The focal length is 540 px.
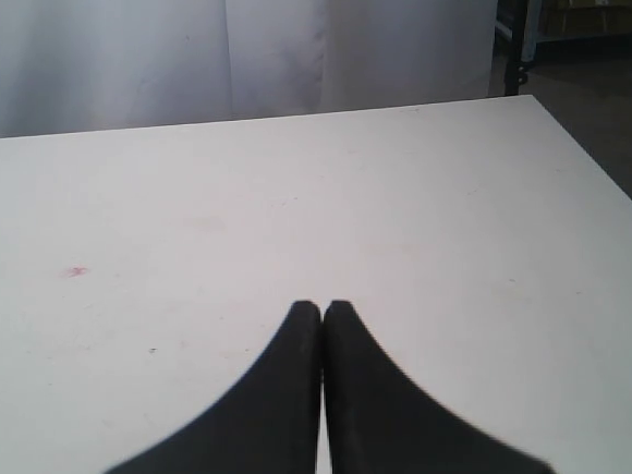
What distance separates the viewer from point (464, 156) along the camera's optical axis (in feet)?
1.806

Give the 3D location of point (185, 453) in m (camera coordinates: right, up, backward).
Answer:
(-0.015, -0.024, -0.061)

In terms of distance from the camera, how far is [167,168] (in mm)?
577

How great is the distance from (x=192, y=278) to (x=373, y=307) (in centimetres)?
14.5

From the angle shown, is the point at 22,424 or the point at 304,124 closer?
the point at 22,424

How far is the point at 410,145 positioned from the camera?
1.901ft

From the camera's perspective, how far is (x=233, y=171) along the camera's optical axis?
561mm

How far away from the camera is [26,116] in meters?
0.805

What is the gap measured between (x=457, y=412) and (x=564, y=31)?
110.35 inches

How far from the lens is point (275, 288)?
40.7 cm

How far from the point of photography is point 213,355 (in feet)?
1.175

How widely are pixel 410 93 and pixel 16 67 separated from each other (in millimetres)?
580

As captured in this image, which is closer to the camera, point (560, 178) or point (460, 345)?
point (460, 345)

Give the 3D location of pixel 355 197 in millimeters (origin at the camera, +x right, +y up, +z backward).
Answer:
(37, 37, -503)

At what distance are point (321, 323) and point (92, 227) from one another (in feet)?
1.449

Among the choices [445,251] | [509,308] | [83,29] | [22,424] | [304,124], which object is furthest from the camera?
[83,29]

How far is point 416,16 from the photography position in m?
0.769

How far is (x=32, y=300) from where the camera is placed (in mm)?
417

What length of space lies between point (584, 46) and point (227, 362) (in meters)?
3.075

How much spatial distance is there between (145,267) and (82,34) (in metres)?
0.466

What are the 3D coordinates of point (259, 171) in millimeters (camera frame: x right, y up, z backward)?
(-59, 68, -557)

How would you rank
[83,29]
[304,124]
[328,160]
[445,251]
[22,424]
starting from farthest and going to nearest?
1. [83,29]
2. [304,124]
3. [328,160]
4. [445,251]
5. [22,424]

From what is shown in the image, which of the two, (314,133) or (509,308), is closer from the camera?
(509,308)
